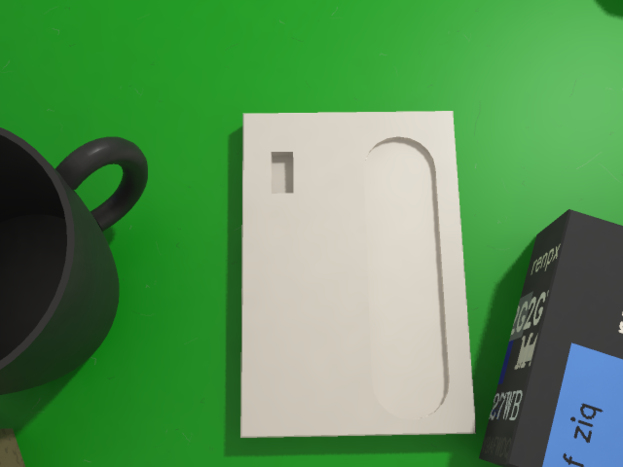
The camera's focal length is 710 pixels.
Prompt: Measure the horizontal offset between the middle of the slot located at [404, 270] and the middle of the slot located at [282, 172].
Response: 7 centimetres

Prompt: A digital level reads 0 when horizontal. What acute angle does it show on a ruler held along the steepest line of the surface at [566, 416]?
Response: 0°

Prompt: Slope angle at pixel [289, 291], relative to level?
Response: 0°

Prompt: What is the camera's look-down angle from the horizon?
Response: 75°

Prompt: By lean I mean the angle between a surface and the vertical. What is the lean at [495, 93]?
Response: 90°

